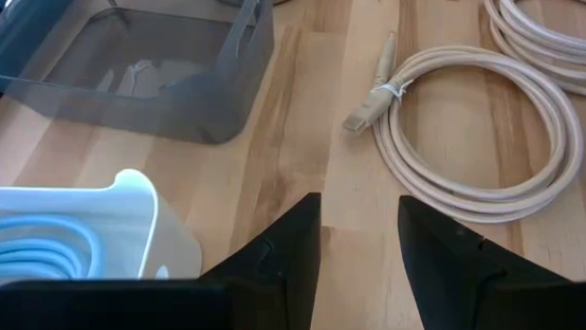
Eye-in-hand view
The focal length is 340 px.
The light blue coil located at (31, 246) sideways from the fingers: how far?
19.7cm to the left.
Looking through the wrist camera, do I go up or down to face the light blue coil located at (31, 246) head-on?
Down.
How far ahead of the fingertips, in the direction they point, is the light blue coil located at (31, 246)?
Approximately 8.2cm.
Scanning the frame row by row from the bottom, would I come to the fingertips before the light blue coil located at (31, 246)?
No.
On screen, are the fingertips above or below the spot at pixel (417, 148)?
Below.
